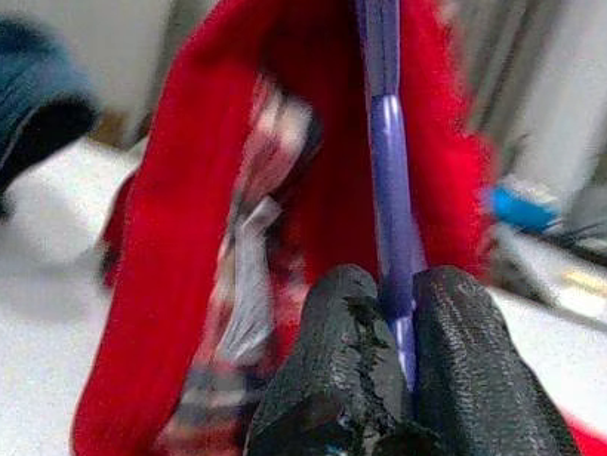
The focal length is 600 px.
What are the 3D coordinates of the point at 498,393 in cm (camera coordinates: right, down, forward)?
(2.1, 1.8, 6.1)

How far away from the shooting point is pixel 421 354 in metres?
0.073

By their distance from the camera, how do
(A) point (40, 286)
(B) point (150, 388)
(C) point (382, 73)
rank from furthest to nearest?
(A) point (40, 286), (B) point (150, 388), (C) point (382, 73)

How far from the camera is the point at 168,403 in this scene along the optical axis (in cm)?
19.1

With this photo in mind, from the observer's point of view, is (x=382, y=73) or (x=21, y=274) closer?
(x=382, y=73)

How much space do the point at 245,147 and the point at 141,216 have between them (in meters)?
0.038

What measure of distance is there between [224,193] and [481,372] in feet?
0.443

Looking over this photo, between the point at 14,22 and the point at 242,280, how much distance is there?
273mm

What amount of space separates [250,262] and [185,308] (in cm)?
2.9

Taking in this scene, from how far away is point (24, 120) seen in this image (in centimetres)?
38.4

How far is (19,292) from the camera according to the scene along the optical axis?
0.344 meters

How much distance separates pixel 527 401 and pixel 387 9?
70 mm

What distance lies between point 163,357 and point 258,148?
0.072m

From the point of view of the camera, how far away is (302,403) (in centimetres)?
6.1

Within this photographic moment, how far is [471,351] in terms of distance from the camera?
0.221 feet

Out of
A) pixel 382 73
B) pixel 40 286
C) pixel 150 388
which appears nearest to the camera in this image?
pixel 382 73

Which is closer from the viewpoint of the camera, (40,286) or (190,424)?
(190,424)

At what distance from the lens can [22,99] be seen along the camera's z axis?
376mm

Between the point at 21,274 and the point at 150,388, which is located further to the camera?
the point at 21,274

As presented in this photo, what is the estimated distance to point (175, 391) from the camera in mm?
192

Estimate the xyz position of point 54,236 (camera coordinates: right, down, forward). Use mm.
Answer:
(-180, 6, 441)

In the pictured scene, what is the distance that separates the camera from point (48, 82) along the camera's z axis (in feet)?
1.231

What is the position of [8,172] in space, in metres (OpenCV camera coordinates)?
(-0.207, -0.039, 0.431)
